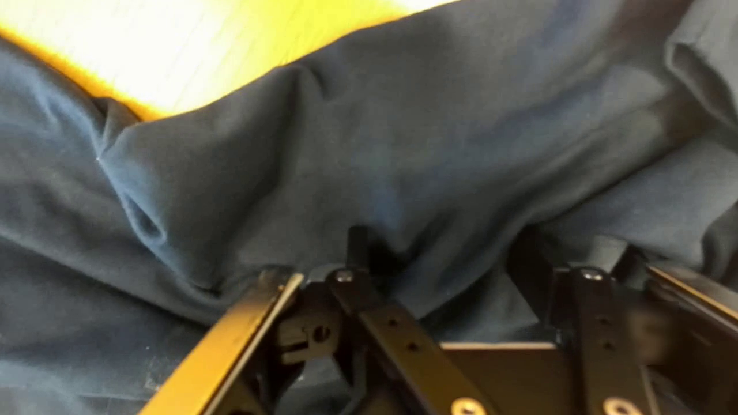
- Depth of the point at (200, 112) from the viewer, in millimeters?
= 148
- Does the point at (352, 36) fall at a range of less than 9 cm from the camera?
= No.
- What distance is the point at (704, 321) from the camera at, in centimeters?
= 10.7
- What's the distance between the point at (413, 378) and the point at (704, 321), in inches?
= 3.2
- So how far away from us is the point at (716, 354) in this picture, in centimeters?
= 10.4
